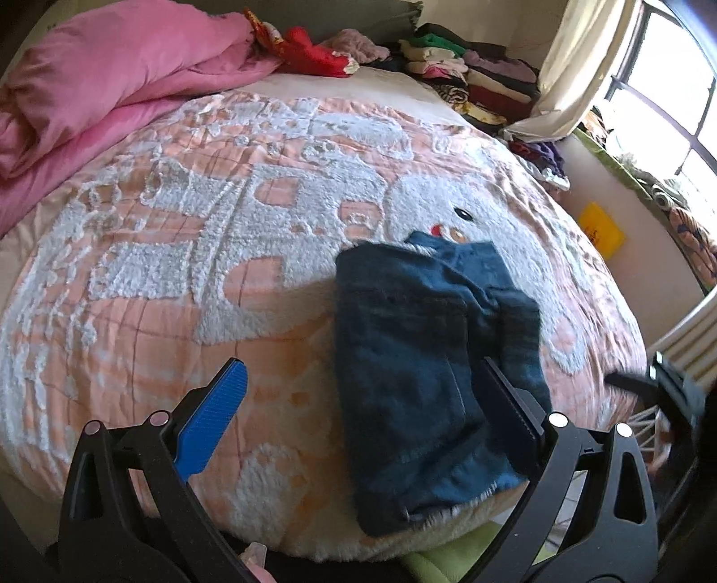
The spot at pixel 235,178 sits 0.274 meters from the camera.
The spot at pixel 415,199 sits 0.329 meters from the camera.
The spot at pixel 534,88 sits 1.223 meters from the camera.
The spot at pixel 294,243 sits 0.238 meters from the camera.
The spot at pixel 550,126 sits 1.159 meters from the camera.
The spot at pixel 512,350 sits 0.153 meters from the camera.
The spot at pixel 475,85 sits 1.261 meters from the camera.
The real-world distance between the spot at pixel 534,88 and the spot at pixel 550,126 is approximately 0.387 meters.
